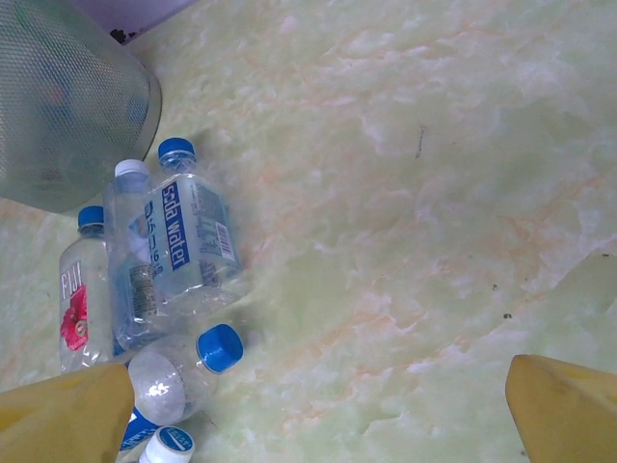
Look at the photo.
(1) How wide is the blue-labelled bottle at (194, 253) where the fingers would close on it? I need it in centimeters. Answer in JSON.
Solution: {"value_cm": 6.3}
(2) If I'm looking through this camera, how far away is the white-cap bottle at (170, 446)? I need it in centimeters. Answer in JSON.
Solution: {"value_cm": 24.7}
